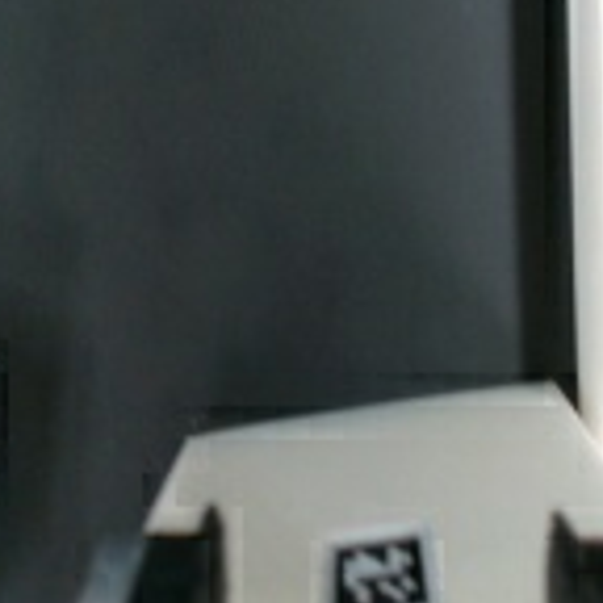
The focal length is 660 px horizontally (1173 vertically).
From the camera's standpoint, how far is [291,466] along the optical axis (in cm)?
19.4

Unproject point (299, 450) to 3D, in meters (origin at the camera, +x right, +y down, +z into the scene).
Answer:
(-0.001, 0.025, 0.202)

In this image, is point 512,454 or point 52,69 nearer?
point 512,454

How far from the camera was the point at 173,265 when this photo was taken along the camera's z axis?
21.7 cm

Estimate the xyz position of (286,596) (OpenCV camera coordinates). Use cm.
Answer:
(-0.3, 3.7, 14.9)

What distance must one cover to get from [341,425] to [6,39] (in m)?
0.126

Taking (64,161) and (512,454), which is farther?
(64,161)

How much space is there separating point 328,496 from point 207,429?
0.058m

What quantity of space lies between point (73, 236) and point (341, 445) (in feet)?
0.310

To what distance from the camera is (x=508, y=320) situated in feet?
0.688

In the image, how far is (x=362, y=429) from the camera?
20.4cm

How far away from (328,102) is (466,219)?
0.161 feet

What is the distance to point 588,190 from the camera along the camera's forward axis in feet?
0.630

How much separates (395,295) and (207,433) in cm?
6.7

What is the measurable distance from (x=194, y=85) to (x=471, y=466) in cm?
10.7

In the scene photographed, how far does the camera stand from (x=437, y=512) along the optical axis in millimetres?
165

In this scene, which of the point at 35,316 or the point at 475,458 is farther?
the point at 35,316

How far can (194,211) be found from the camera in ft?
0.705

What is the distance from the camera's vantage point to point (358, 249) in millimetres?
211

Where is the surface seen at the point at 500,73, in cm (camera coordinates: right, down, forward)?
(6.2, -4.0, 20.2)

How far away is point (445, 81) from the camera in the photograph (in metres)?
0.204
